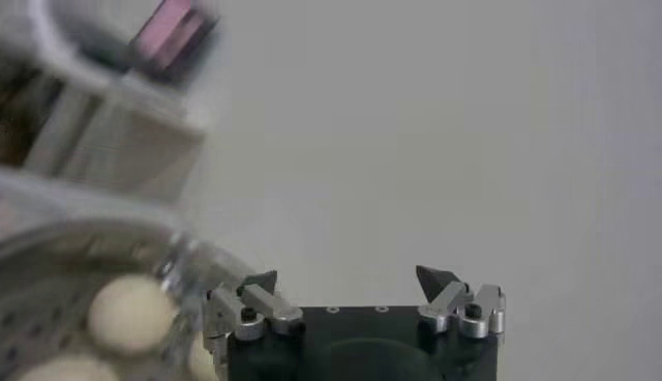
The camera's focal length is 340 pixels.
Is the spot at pixel 333,262 at a shallower depth than the spot at pixel 531,181?
[A] Yes [B] No
[B] No

Please verify whether the lens is less than 30 cm from the spot at pixel 593,48.
[A] No [B] Yes
[A] No

What's the z-distance of the spot at pixel 321,163 from the camera?
[A] 67.7 cm [B] 31.8 cm
[A] 67.7 cm

Which one is less deep in the scene, the spot at pixel 250,228 or the spot at pixel 630,204?
[A] the spot at pixel 630,204 [B] the spot at pixel 250,228
[A] the spot at pixel 630,204

